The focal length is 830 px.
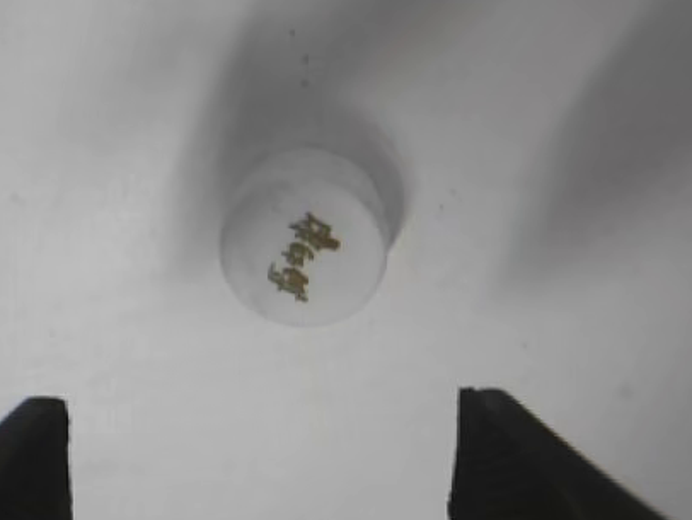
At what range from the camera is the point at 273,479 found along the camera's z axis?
0.499ft

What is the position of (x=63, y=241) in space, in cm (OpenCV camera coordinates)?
(-4.8, -0.3, 13.9)

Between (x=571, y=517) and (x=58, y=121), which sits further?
(x=58, y=121)

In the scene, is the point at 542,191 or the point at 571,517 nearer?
the point at 571,517

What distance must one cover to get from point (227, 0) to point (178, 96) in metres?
0.016

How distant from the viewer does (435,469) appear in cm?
14.7

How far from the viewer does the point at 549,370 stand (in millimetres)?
138

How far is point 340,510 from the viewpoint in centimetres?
15.3

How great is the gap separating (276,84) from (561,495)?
0.070 m

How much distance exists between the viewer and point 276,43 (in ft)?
0.404

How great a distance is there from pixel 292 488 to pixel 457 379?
0.124 ft

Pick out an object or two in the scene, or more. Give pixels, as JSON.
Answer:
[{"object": "white cap", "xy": [302, 236]}]

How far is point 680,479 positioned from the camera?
0.142 metres

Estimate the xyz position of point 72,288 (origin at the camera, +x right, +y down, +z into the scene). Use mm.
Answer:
(-48, 5, 142)

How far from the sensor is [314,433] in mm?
147

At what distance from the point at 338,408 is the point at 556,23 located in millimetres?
70

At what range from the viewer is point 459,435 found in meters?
0.117
